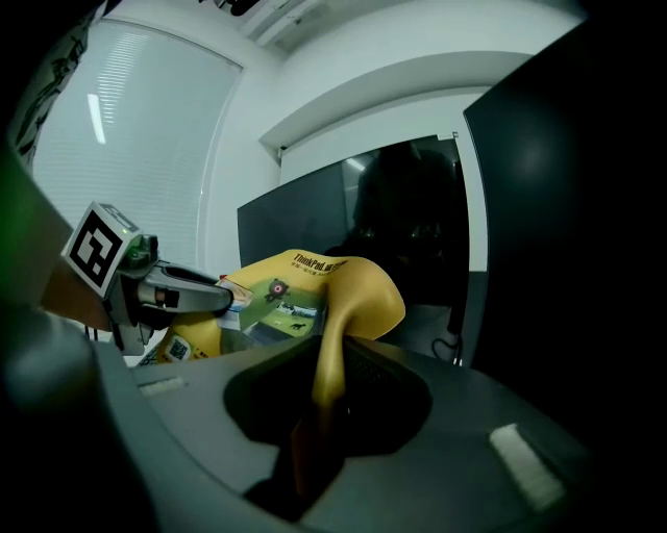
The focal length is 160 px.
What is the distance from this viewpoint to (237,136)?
643mm

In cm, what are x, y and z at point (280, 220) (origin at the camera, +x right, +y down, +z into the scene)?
(-12.9, -10.5, 37.1)

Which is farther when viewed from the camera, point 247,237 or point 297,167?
point 297,167

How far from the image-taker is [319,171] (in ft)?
0.97

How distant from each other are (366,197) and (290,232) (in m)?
0.19

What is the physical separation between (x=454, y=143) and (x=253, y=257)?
53.4 cm

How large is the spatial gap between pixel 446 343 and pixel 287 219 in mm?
396

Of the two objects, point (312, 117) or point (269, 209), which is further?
point (312, 117)

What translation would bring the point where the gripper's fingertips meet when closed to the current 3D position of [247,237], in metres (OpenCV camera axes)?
(-0.270, -0.134, 0.366)

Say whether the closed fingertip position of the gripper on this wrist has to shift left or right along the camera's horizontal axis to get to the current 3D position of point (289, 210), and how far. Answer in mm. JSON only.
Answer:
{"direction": "left", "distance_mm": 96}

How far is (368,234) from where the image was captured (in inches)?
9.87

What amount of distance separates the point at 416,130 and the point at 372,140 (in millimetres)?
184

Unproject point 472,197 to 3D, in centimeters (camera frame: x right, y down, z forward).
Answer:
(44.3, -20.9, 38.4)

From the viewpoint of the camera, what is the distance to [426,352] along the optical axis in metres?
0.21

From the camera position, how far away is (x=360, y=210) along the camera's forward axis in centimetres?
25.4

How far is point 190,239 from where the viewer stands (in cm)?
56.1

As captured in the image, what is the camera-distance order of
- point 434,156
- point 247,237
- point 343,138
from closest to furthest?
point 434,156 < point 247,237 < point 343,138

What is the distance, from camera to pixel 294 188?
338 millimetres

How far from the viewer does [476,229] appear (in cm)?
35.4

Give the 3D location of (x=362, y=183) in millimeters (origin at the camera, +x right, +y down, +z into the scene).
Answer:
(49, -133, 247)

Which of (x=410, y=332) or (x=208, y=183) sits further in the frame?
(x=208, y=183)

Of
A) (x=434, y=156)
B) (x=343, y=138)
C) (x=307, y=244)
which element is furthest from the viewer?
(x=343, y=138)

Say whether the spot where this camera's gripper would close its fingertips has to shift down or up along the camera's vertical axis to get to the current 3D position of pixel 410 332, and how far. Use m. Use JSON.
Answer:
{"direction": "down", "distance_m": 0.059}

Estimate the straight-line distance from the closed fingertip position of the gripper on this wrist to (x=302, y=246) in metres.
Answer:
0.25

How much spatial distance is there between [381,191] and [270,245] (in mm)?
305

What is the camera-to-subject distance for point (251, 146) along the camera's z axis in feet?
2.37

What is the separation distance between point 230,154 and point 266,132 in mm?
277
